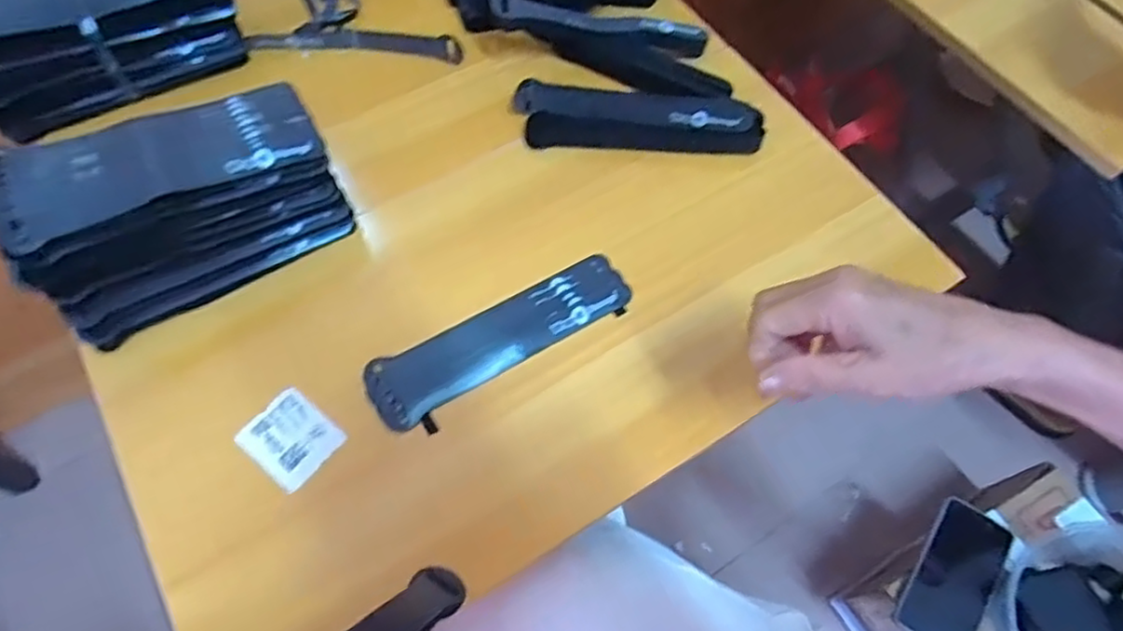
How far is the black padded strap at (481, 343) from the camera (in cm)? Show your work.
Opposite edges: (376, 408), (630, 288)
Physical size ≈ 20.5 cm
Size in the image = √((630 − 376)² + (408 − 288)²) = 281 px
Focal length ≈ 670 px
Distance = focal length × physical size / size in the image = 670 × 20.5 / 281 = 48.9 cm
